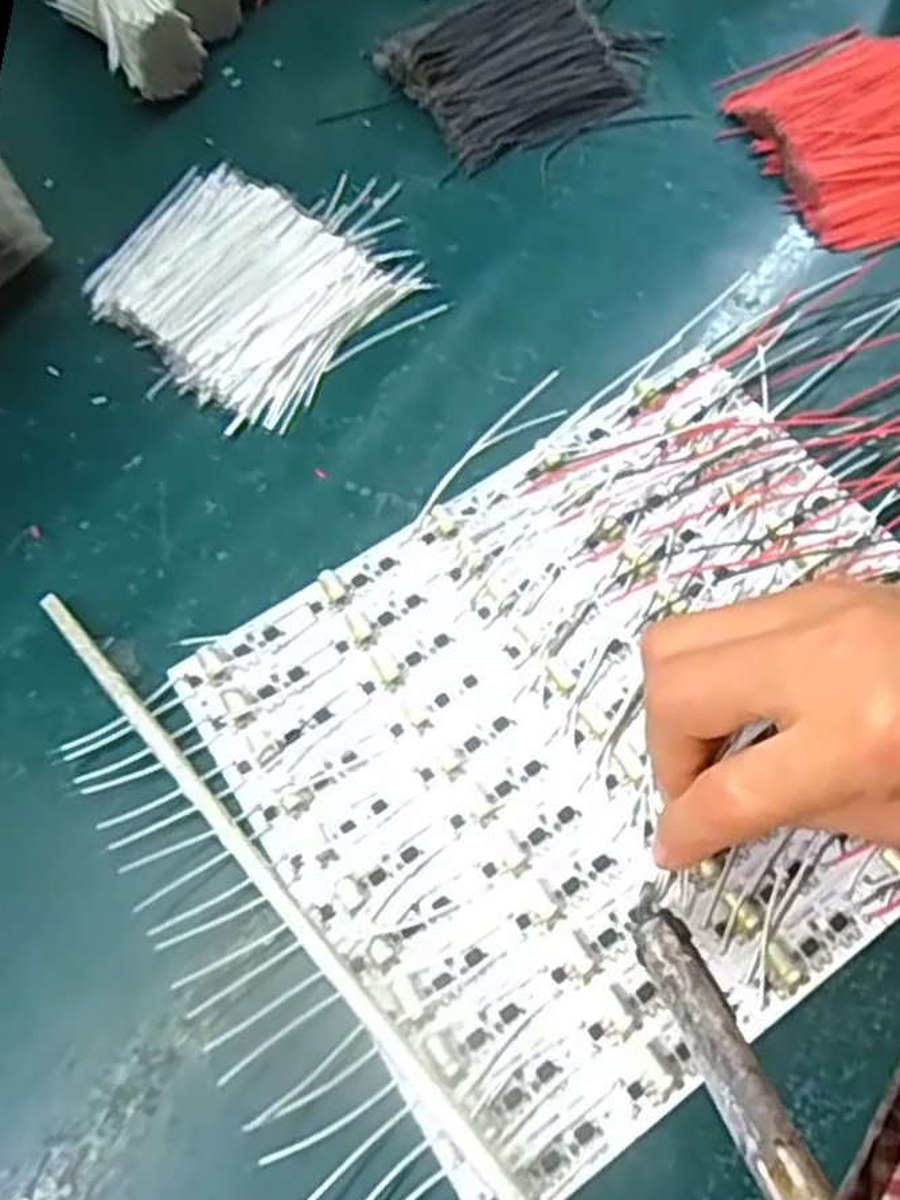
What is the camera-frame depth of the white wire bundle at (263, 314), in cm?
37.9
